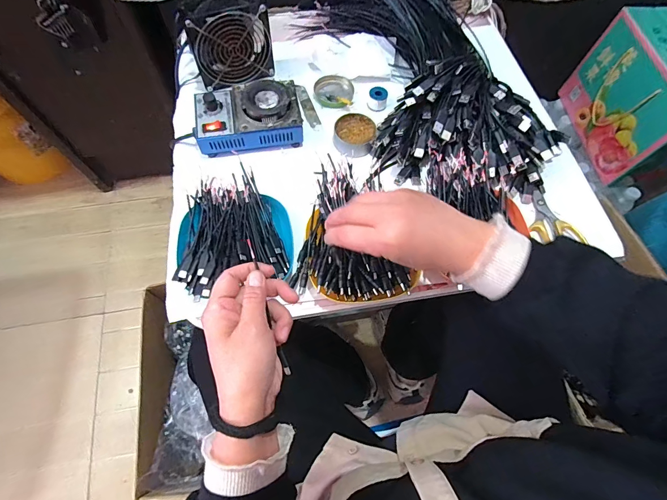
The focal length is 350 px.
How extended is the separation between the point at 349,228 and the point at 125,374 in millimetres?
847

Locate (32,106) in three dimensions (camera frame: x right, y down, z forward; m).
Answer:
(-0.671, -0.321, 0.780)

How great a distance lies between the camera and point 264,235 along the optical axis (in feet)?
1.438

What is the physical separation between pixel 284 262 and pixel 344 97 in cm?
32.3

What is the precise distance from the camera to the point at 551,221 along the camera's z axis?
48.3 centimetres

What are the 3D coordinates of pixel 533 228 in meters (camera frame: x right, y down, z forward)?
(0.277, -0.029, 0.485)

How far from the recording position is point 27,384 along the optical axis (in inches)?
33.85

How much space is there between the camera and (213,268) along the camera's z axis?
1.276ft

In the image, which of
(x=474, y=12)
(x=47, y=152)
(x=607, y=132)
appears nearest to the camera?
(x=474, y=12)

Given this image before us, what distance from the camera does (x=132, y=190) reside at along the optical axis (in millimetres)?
1076

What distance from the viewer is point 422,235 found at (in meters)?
0.290

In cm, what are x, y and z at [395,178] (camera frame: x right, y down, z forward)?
(9.0, -10.4, 51.0)

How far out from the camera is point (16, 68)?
71.0 centimetres

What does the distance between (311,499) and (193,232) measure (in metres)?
0.346

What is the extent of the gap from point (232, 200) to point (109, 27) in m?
0.536

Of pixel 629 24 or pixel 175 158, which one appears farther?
pixel 629 24

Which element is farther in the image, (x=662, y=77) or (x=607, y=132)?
(x=607, y=132)

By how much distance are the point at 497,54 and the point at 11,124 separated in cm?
121.6

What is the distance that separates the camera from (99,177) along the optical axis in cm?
103.8

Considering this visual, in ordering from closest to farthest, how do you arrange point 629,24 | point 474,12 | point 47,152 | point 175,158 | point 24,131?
point 175,158
point 474,12
point 629,24
point 24,131
point 47,152

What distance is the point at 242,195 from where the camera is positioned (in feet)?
1.477

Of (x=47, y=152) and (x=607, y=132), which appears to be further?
(x=47, y=152)

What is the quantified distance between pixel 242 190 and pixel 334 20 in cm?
41.4
